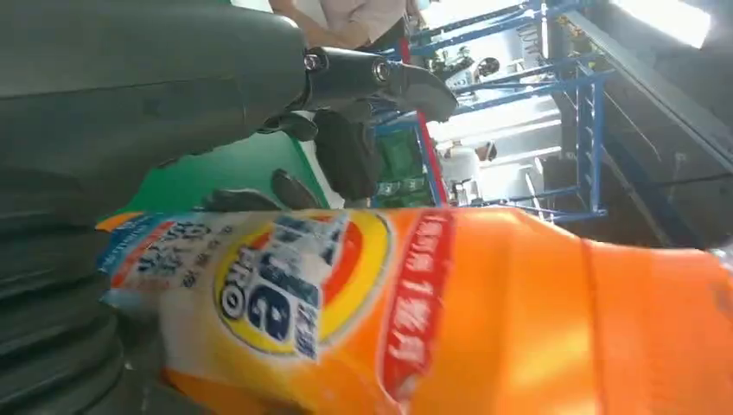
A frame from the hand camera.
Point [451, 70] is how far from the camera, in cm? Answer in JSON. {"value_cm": 320.3}
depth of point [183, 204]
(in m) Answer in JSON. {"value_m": 0.452}
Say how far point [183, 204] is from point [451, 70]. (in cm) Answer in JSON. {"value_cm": 314.3}
